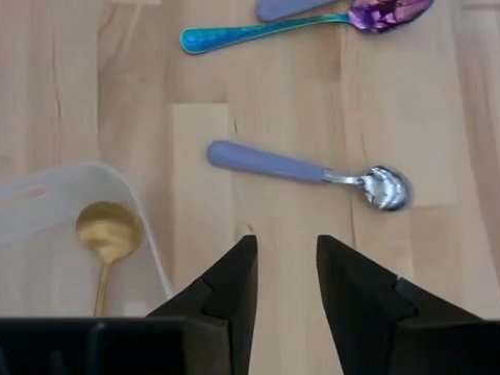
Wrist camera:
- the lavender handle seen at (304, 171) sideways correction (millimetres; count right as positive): +22
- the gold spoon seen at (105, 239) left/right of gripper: left
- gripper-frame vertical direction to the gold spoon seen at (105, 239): down
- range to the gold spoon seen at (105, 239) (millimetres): 209
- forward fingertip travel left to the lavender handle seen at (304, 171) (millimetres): 143
